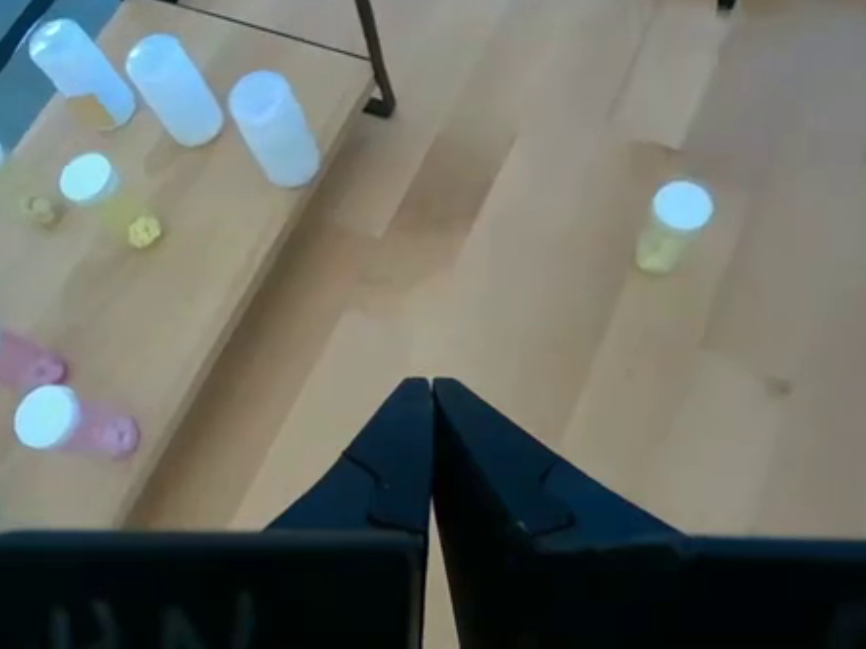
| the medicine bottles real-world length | 6.3 centimeters |
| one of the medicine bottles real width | 3.3 centimeters |
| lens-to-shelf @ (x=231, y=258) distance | 34.8 centimeters |
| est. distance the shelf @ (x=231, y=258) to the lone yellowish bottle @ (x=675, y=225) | 22.8 centimeters |
